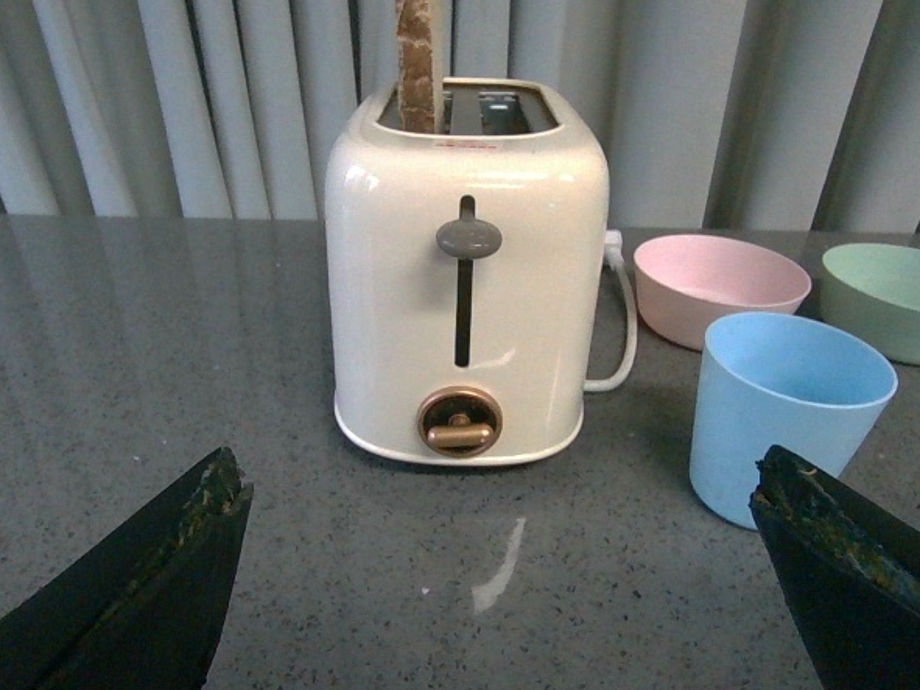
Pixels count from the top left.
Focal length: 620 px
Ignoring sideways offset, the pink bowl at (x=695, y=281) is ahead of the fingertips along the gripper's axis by 0.36 m.
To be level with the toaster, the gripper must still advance 0.14 m.
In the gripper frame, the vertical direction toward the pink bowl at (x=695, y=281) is down.
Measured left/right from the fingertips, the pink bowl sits 0.20 m right.
